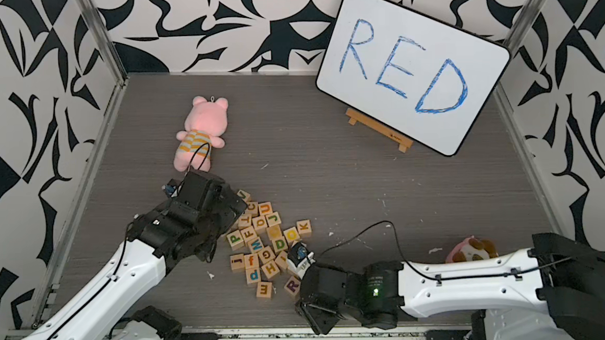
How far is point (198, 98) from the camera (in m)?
1.074
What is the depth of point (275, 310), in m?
0.816
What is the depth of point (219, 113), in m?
1.050
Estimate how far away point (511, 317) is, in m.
0.584
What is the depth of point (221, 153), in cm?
103.9
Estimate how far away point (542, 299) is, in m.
0.435
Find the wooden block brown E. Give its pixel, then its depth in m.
(264, 289), 0.810 m
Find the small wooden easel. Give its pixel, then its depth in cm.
(404, 142), 101.9 cm
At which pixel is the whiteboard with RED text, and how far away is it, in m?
(430, 80), 0.951 m
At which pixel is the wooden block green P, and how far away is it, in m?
(235, 239), 0.874 m
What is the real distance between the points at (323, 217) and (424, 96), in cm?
38.5
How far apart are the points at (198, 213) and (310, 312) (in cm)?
26.7
